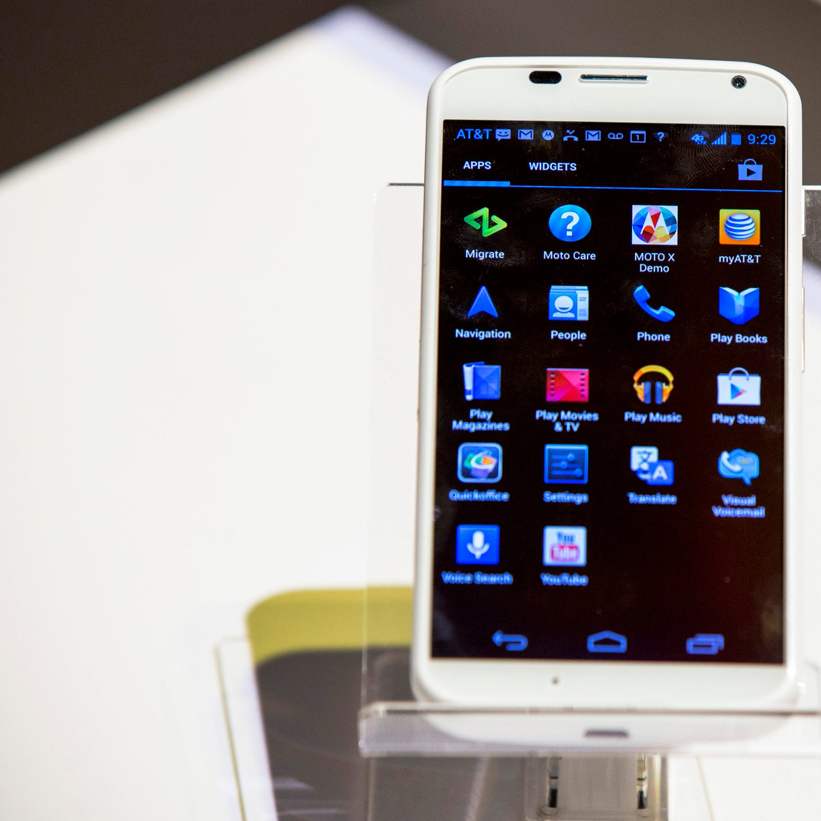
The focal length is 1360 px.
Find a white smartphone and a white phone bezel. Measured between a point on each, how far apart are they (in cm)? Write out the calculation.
White smartphone: pixel (610, 383), depth ≈ 23.8 cm
White phone bezel: pixel (608, 102), depth ≈ 24.6 cm
Offset across the image ≈ 5.1 cm
Depth offset = 24.6 − 23.8 = 0.8 cm
Straight-line distance = √(offset across the image² + depth offset²) = √(5.1² + 0.8²) = 5.2 cm
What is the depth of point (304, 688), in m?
0.268
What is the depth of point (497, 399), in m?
0.238
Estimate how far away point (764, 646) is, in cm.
23.2
